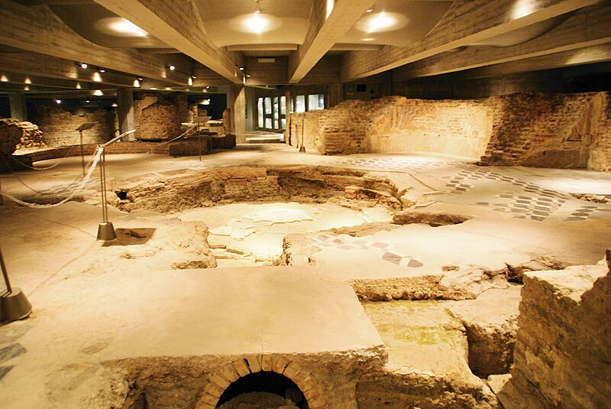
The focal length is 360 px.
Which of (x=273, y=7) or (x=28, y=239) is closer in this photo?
(x=28, y=239)

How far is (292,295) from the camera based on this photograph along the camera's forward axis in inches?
129

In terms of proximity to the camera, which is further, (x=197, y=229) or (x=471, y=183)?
(x=471, y=183)

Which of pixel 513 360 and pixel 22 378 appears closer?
pixel 22 378

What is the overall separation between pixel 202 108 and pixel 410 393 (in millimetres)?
31679

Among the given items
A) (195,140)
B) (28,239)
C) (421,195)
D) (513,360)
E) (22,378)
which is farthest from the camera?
(195,140)

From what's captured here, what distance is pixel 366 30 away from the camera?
9.20m

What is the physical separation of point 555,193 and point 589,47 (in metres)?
6.20

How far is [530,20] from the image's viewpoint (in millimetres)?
6617

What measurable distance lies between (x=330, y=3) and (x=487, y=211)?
14.6 ft

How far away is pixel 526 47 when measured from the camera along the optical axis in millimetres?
9867

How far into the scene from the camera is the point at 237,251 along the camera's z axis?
704cm

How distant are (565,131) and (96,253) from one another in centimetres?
1174

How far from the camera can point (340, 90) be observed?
753 inches

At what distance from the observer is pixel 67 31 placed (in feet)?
29.4

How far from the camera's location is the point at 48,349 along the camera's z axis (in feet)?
8.57

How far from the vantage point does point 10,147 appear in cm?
1086

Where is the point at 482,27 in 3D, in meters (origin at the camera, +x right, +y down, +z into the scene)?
(3.61, -3.60, 7.38)

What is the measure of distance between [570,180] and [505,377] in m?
7.66

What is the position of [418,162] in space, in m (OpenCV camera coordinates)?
(3.78, -1.40, 12.04)

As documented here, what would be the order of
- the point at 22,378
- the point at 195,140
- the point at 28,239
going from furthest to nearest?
the point at 195,140, the point at 28,239, the point at 22,378

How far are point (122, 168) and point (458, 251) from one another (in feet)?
33.3

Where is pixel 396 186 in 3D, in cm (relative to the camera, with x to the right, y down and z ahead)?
(226, -46, 905)
